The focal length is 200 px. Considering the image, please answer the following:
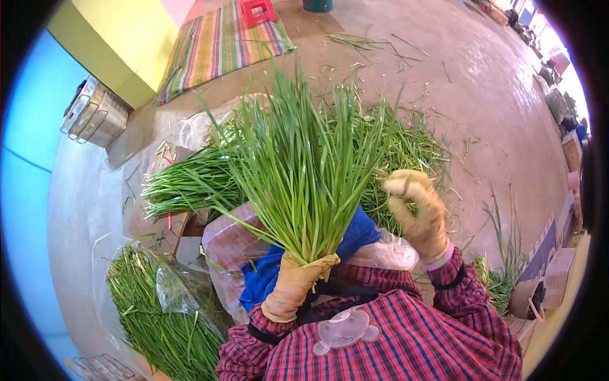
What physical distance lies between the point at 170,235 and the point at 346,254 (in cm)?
56.6

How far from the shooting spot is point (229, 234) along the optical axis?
0.378 metres

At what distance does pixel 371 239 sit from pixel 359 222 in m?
0.041

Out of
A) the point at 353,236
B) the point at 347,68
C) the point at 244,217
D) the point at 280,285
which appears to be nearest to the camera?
the point at 280,285

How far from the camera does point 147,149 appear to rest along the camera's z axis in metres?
0.976

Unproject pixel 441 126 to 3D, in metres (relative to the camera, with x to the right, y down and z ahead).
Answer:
(0.798, -0.330, 0.839)

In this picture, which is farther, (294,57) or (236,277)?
(294,57)

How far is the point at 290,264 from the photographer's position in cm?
27.9

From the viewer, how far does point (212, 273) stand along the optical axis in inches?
15.14

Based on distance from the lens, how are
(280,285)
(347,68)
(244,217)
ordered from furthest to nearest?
(347,68) > (244,217) > (280,285)

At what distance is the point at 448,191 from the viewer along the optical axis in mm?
742

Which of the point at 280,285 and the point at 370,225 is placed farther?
the point at 370,225

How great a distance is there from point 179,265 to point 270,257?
49.3 cm

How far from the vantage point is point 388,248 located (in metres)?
0.339

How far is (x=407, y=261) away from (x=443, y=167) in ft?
2.331

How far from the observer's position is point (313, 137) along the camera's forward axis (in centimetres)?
30.2

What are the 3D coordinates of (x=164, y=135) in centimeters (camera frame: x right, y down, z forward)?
(-84.8, -32.0, 99.4)

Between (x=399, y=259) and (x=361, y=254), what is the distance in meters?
0.101

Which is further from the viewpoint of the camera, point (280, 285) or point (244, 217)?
point (244, 217)

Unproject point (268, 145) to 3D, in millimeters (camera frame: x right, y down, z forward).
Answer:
(-47, -65, 308)

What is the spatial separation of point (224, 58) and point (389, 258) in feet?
4.709

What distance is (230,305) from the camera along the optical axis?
14.32 inches

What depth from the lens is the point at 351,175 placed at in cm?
27.2
